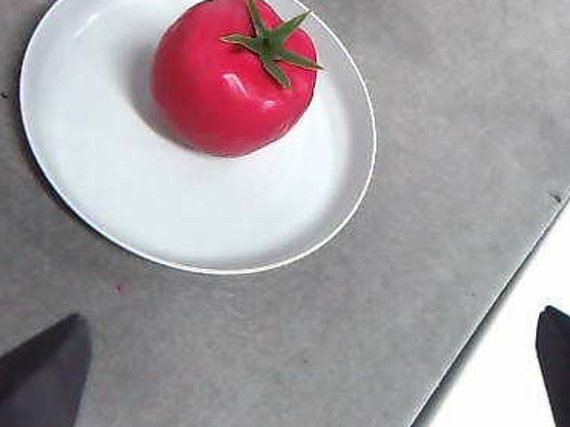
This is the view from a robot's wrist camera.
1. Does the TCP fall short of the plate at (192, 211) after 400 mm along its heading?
no
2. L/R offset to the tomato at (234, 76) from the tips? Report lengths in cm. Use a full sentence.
Relative to the jaws, the side-to-side position of the tomato at (234, 76) is 3.9 cm to the left.
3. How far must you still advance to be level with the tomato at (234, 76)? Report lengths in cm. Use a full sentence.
Depth-wise, along the approach, the tomato at (234, 76) lies in front of the fingers by 21.2 cm.
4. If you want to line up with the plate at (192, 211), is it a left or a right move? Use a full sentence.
In the photo, the plate at (192, 211) is found to the left of the gripper.
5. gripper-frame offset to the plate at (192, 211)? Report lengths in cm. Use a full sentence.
Using the gripper's own axes, the move from the fingertips to the plate at (192, 211) is 6.3 cm to the left, 7.5 cm down and 21.5 cm forward.
